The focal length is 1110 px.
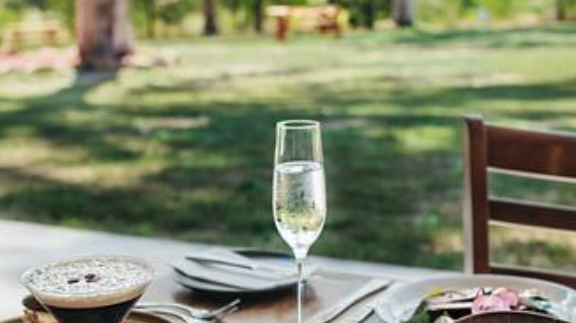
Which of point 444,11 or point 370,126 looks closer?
point 370,126

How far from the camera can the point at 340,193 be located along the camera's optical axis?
5078mm

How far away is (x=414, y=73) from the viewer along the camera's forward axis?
8.66 metres

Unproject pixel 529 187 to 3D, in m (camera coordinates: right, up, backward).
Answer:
(1.11, -0.12, -5.05)

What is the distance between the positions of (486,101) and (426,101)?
1.44 ft

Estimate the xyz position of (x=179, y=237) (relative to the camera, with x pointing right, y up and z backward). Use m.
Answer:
(-0.44, -0.31, -4.45)

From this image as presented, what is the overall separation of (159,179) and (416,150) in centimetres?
136

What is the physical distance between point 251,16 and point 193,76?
482 cm

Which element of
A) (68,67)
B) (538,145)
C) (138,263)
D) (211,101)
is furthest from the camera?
(68,67)

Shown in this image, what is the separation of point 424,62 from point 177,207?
4.75 metres

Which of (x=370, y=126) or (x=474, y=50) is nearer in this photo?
(x=370, y=126)

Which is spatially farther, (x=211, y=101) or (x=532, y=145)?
(x=211, y=101)

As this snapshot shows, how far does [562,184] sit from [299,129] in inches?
162

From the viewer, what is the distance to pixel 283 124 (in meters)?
1.30

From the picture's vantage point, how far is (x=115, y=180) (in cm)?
549

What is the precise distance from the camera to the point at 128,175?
5.61 meters

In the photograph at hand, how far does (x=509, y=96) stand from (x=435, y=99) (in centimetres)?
50

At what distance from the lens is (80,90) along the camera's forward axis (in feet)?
28.0

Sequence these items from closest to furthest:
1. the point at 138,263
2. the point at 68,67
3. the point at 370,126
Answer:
the point at 138,263 < the point at 370,126 < the point at 68,67

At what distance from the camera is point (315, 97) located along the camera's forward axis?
769 centimetres

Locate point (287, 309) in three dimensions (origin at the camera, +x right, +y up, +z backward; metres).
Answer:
(0.00, -0.21, -1.54)

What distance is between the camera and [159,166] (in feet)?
19.0

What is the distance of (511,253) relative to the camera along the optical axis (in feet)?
13.6
